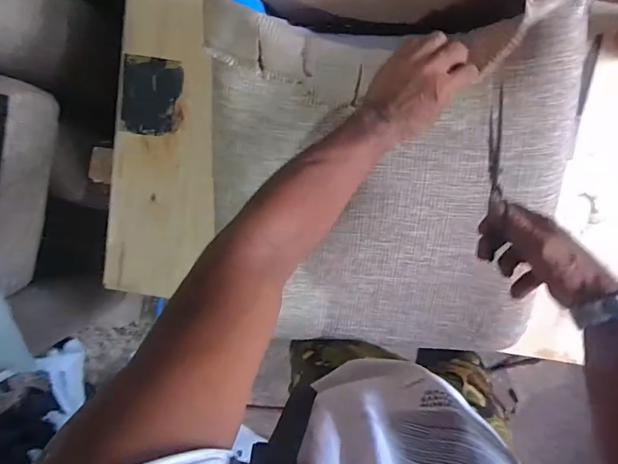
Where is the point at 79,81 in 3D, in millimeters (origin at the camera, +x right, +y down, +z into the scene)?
(-457, -300, 825)

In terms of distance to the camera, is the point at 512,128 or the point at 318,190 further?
the point at 512,128

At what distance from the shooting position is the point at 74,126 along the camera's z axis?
2.766 feet

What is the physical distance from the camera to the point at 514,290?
464 mm

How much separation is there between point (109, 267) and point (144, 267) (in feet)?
0.214

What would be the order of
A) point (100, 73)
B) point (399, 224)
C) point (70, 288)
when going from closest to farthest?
point (399, 224)
point (100, 73)
point (70, 288)

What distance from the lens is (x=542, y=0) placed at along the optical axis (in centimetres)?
47.2

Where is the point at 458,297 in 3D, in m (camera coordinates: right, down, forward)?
(0.218, 0.095, 0.625)

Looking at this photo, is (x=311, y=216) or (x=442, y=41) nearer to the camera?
(x=311, y=216)

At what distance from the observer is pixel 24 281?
2.493ft

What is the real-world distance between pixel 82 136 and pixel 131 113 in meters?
0.193

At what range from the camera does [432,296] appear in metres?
0.633

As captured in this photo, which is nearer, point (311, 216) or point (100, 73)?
point (311, 216)

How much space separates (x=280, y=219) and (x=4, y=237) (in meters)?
0.567

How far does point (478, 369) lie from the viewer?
775 millimetres

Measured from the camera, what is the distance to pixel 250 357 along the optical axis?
28.8cm

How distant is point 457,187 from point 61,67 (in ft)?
2.428

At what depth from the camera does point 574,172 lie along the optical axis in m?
0.747

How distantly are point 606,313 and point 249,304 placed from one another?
311 mm

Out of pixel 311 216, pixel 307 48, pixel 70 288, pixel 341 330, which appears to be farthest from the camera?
pixel 70 288

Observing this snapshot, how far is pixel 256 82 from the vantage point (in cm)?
52.6

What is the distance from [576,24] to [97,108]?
0.859m

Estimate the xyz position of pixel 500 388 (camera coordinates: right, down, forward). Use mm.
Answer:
(575, 469, 1298)
